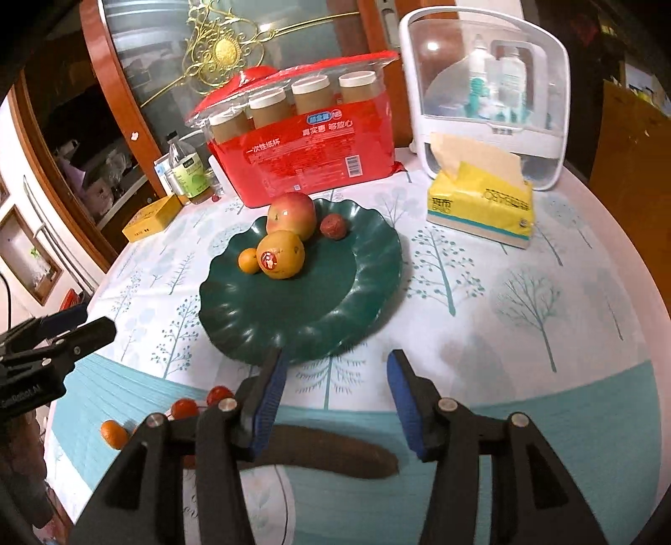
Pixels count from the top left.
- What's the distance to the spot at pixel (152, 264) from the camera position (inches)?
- It's roughly 16.8 in from the lens.
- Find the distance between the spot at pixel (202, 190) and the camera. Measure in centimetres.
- I'd say 52.5 cm.
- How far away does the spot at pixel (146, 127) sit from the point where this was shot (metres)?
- 0.456 m or so.
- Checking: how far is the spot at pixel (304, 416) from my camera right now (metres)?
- I'd estimate 0.197 m.
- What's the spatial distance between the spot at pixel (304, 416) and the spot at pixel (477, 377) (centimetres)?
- Estimated: 14.9 cm.
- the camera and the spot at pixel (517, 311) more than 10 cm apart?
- Yes.
